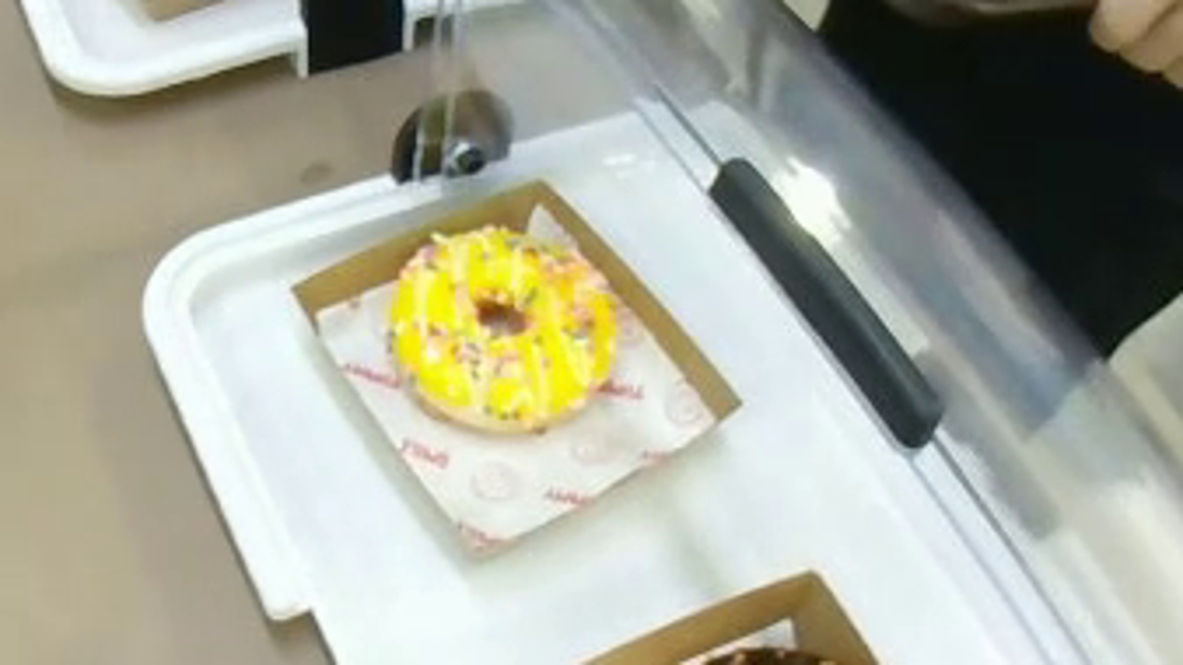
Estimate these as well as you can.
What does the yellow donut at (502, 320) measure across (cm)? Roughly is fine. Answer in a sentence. The yellow donut at (502, 320) is roughly 9 centimetres across.
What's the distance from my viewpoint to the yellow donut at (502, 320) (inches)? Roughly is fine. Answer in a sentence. The yellow donut at (502, 320) has a depth from the camera of 20 inches.
